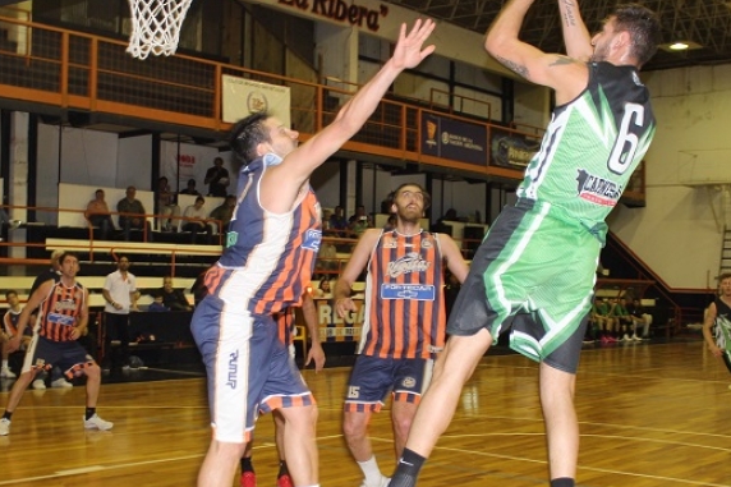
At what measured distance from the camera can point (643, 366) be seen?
18330 millimetres

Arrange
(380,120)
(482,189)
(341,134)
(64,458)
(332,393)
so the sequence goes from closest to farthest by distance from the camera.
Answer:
(341,134), (64,458), (332,393), (380,120), (482,189)

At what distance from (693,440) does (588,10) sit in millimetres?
18865

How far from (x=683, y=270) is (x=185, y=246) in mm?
17477

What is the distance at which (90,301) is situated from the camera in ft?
52.9

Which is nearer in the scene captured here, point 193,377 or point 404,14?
point 193,377

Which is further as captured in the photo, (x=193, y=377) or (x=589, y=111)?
(x=193, y=377)

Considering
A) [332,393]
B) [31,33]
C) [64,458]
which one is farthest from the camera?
[31,33]

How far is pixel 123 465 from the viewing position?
7.29 metres

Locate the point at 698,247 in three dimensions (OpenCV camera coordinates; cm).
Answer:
(960, 13, 3038)

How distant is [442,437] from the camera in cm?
899

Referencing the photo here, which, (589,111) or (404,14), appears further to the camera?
(404,14)

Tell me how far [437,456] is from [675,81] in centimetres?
2566

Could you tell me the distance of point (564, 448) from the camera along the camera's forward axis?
365cm

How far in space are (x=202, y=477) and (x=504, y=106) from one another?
27334 millimetres

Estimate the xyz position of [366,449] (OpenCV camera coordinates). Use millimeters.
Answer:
(3, 1154, 5786)

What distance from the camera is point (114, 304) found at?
49.3 feet

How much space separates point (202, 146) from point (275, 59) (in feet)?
8.41

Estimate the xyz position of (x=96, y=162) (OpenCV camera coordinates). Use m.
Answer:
(-5.54, -1.65, 21.33)

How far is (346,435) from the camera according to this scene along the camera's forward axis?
19.1 feet

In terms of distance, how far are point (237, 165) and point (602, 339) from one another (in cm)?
2172

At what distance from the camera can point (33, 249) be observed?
57.8 ft

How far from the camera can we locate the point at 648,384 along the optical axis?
1499cm
